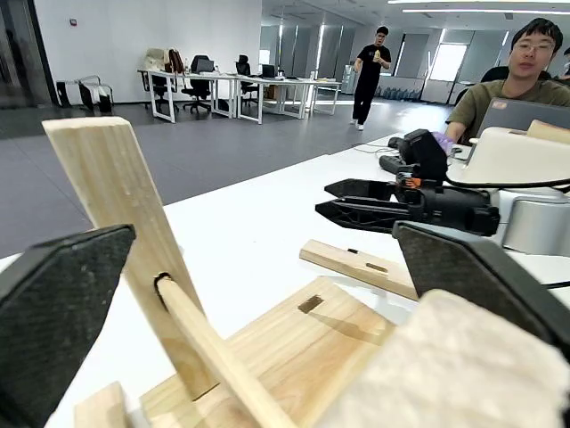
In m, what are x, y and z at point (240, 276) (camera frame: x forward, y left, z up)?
(0.404, 0.067, -0.075)

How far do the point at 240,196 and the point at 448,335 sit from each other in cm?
63.0

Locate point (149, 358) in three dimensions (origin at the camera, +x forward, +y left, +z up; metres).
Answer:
(0.279, 0.140, -0.135)

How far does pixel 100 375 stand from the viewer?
10.15 inches

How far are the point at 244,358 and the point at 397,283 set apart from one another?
24.0 centimetres

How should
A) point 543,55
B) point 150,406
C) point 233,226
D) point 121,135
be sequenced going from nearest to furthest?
point 121,135, point 150,406, point 233,226, point 543,55

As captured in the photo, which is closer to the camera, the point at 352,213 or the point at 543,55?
the point at 352,213

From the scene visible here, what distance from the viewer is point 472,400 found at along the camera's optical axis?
0.118ft

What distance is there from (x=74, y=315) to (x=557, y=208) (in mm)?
355

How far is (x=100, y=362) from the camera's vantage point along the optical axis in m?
0.271

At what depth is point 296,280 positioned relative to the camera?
0.405 meters

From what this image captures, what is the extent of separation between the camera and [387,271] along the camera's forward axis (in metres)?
0.406

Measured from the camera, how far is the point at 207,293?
1.210 ft

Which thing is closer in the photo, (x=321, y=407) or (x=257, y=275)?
(x=321, y=407)

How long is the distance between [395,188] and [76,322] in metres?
0.324

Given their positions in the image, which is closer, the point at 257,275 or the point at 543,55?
the point at 257,275

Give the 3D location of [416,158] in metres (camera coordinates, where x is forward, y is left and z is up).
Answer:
(0.308, -0.150, 0.079)

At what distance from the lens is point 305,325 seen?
295 mm

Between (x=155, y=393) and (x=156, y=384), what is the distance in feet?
0.082

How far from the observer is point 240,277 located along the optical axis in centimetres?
40.2

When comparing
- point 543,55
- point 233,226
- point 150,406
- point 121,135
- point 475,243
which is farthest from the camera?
point 543,55

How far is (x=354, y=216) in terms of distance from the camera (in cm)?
30.9
